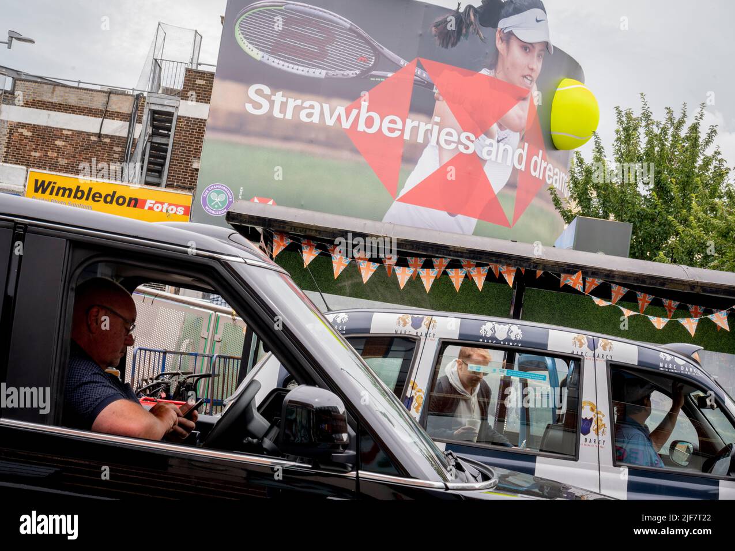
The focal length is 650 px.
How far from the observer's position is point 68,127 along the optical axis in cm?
2492

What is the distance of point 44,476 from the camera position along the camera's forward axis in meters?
1.81

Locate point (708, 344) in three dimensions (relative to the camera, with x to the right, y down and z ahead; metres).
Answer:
(5.29, 1.07, 10.16)

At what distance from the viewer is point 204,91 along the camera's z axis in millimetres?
20703

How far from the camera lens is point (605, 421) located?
461 cm

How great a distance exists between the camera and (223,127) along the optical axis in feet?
57.8

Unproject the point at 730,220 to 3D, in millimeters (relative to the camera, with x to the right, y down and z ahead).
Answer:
(9674, -1466, 17468)

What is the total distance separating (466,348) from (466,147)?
14782 millimetres

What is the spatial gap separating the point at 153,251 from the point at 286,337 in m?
0.50

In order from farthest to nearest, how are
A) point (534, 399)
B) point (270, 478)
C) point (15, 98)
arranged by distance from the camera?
1. point (15, 98)
2. point (534, 399)
3. point (270, 478)

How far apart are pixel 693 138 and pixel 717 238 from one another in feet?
11.8

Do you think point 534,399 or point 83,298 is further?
point 534,399

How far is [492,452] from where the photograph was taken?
4.61m

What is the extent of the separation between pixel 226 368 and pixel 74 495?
899 cm

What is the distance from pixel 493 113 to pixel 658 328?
34.8 ft

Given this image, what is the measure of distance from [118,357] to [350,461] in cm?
103

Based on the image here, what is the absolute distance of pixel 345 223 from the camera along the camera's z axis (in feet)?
30.5

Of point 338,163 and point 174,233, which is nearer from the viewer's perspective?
point 174,233

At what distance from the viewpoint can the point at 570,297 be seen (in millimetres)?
10471

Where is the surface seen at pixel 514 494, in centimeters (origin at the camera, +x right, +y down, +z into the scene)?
(52, 77, 231)

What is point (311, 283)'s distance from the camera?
10.5 m

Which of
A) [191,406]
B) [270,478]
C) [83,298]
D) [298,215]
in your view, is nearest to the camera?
[270,478]
